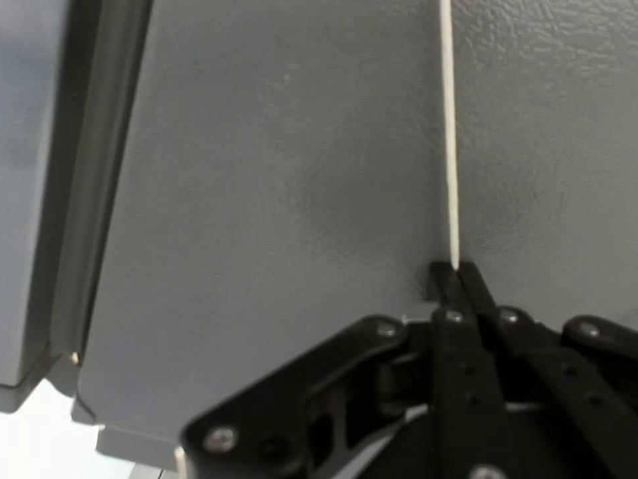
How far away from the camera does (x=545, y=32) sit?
0.138 metres

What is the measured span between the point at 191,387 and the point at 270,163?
97 millimetres

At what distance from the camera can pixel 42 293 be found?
18.9 cm

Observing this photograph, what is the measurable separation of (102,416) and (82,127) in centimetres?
11.5

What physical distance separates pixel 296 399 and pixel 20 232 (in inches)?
4.92

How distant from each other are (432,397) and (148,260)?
12.2 cm

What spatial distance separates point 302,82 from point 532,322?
96 mm

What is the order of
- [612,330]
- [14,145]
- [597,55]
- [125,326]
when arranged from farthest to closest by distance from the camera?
[125,326] > [14,145] > [597,55] > [612,330]

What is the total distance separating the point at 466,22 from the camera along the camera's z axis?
0.458ft

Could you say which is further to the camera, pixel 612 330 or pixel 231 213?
pixel 231 213

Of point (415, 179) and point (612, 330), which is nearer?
point (612, 330)

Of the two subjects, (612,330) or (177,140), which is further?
(177,140)

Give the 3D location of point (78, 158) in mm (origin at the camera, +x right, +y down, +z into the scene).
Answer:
(-81, -28, 174)

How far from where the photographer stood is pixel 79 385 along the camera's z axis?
201 mm

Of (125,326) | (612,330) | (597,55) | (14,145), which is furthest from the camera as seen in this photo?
(125,326)

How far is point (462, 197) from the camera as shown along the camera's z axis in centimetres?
15.9

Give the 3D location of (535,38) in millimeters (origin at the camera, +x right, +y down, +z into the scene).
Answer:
(64, -59, 139)

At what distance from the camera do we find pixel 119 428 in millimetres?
209

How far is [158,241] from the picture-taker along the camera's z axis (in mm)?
175

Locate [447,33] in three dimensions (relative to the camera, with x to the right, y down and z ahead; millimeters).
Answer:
(38, -61, 141)

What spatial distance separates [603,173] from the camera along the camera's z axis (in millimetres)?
152

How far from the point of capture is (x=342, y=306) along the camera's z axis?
178mm
